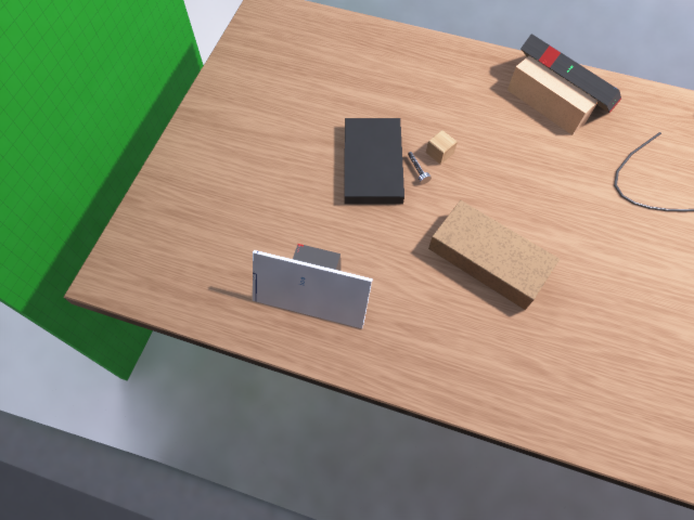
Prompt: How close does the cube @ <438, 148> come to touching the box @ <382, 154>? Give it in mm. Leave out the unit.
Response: 40

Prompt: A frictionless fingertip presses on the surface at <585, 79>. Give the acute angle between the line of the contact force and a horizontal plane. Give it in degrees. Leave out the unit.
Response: 47

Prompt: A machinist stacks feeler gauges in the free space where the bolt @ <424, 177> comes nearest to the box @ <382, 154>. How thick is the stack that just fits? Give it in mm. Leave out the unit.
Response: 9

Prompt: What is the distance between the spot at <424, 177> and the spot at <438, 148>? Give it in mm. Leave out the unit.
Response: 50

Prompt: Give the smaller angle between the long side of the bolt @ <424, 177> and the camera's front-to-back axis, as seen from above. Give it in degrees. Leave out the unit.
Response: 24

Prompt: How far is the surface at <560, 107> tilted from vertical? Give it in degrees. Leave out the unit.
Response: 0

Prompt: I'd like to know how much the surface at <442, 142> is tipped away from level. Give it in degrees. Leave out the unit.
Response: 1

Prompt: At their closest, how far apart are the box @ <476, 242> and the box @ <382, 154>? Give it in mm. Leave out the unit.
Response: 72

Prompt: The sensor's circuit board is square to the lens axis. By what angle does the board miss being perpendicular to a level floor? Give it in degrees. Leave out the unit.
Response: 64

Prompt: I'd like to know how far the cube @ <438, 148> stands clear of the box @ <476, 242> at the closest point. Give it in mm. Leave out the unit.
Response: 90

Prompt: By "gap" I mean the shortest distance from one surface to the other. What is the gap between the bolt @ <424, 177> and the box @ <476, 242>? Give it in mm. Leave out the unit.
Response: 66

